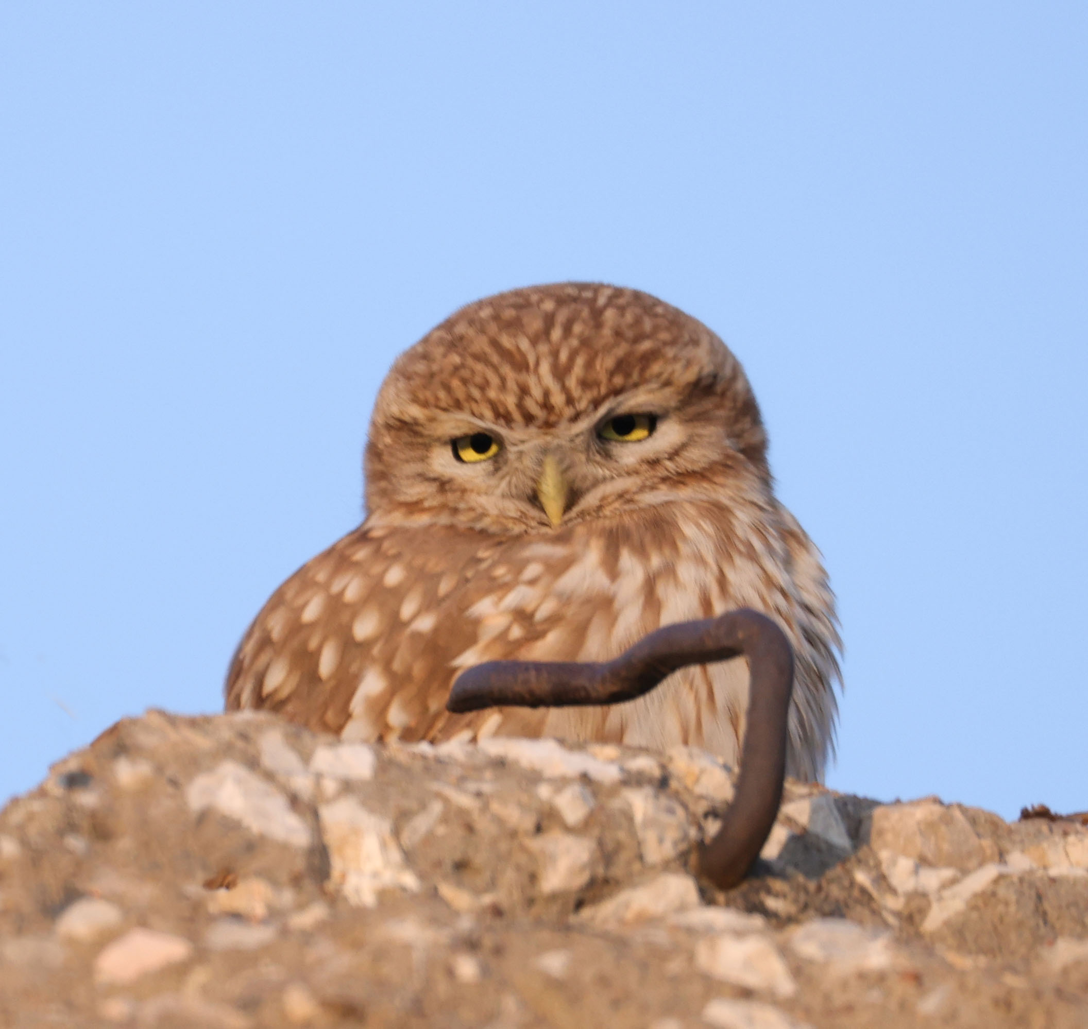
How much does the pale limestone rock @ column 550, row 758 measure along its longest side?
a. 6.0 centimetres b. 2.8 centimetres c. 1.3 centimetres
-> b. 2.8 centimetres
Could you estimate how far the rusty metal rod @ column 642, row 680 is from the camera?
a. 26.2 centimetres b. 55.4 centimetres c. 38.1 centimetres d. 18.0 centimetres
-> c. 38.1 centimetres
